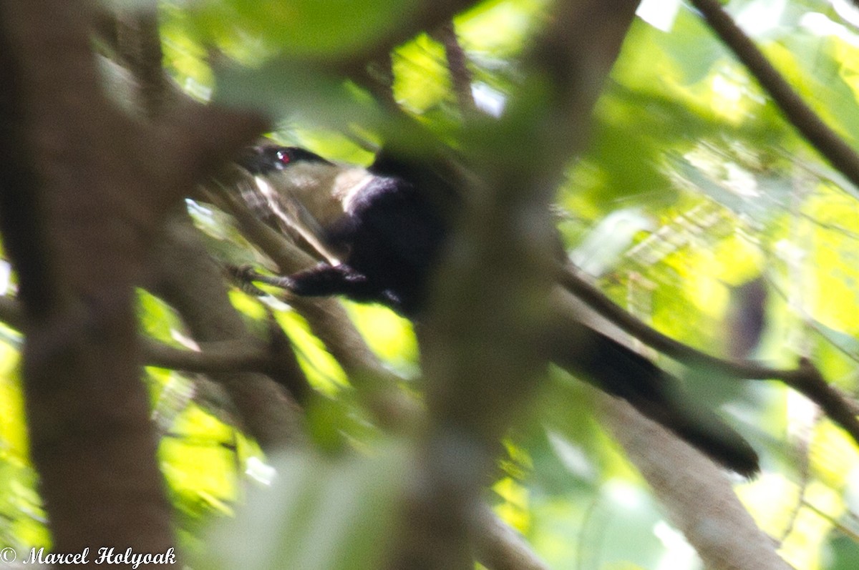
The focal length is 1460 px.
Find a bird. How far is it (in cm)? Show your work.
Position in the image: (404, 256)
Edges: (241, 157), (756, 458)
Apparent span = √((756 − 241)² + (458 − 157)²) = 597 px
Real span ≈ 42.0 cm
Distance from the camera = focal length × real span / apparent span = 1460 × 42.0 / 597 = 102.7 cm
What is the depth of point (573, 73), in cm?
47.8
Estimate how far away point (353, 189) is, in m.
1.072
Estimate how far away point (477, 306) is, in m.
0.465
